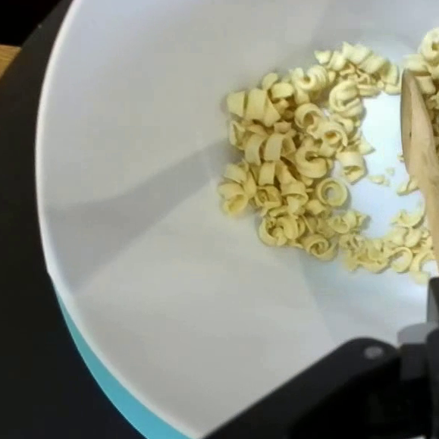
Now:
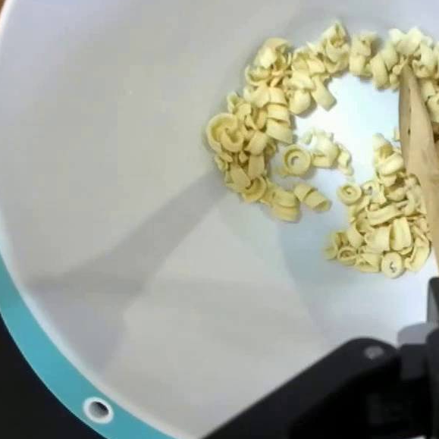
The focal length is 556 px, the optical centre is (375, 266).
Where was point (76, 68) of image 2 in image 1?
[111, 54]
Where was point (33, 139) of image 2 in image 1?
[64, 120]
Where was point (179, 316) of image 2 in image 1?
[184, 297]
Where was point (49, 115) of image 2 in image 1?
[82, 98]
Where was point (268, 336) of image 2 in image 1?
[266, 323]
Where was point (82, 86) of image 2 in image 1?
[115, 72]
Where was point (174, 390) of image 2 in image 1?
[171, 370]
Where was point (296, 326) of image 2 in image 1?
[294, 316]
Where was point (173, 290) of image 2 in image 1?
[181, 271]
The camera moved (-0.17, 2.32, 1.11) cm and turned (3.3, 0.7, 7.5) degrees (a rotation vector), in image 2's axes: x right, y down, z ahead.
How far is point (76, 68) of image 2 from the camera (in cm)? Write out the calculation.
Match in image 1: (111, 54)
Lens distortion: small
Corrected for the turn = (111, 54) rotated by (-3.3, -0.7, -7.5) degrees = (84, 125)
Shift in y = 125 - 68 = 57 px
Pixels from centre = 125 - 266 = -141 px
Depth = (focal length * move down - pixels from centre * move ahead) / shift = (556 * 2.32 - (-141) * 1.11) / 57 = (1289.92 - (-156.51)) / 57 = 1446.43 / 57 = 25.4 cm
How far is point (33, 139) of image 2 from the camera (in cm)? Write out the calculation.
Match in image 1: (64, 120)
Lens distortion: small
Corrected for the turn = (64, 120) rotated by (-3.3, -0.7, -7.5) degrees = (44, 195)
Shift in y = 195 - 139 = 56 px
Pixels from centre = 195 - 266 = -71 px
Depth = (focal length * move down - pixels from centre * move ahead) / shift = (556 * 2.32 - (-71) * 1.11) / 56 = (1289.92 - (-78.81)) / 56 = 1368.73 / 56 = 24.4 cm
